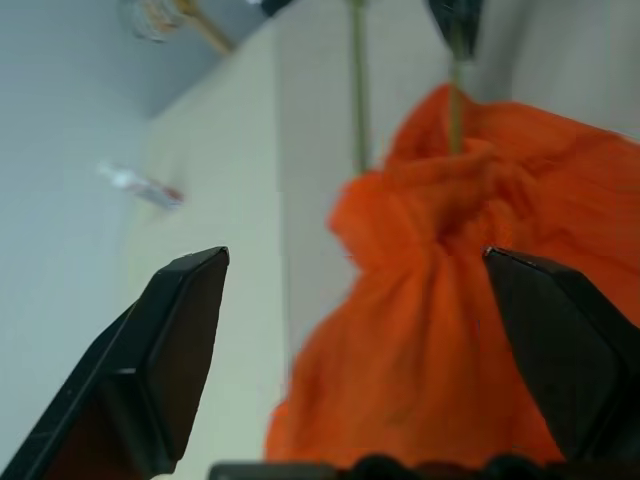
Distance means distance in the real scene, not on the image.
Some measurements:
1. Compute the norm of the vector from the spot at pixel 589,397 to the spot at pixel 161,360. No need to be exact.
Roughly 73 millimetres.
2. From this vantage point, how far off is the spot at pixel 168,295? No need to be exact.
Roughly 71 millimetres.
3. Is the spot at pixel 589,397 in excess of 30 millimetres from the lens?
Yes.
